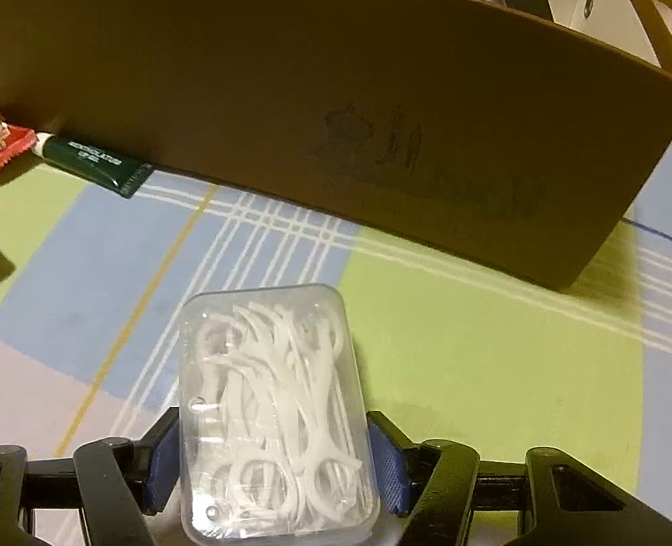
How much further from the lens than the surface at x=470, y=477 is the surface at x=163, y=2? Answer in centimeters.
Around 7.1 centimetres.

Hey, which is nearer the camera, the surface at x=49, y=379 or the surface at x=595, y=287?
The surface at x=49, y=379.

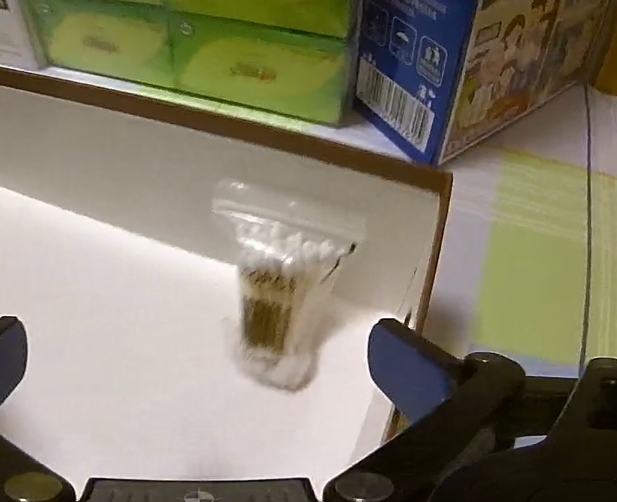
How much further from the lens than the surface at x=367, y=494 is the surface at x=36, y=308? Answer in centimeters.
Around 24.2 centimetres.

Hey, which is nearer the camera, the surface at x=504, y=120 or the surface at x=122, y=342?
The surface at x=122, y=342.

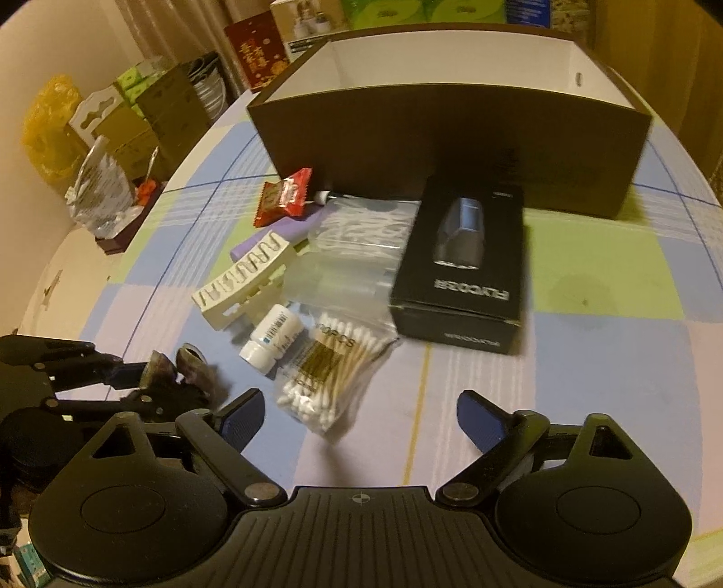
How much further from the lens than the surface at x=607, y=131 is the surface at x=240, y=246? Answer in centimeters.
Around 10.1 centimetres.

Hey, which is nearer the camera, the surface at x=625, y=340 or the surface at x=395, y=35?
The surface at x=625, y=340.

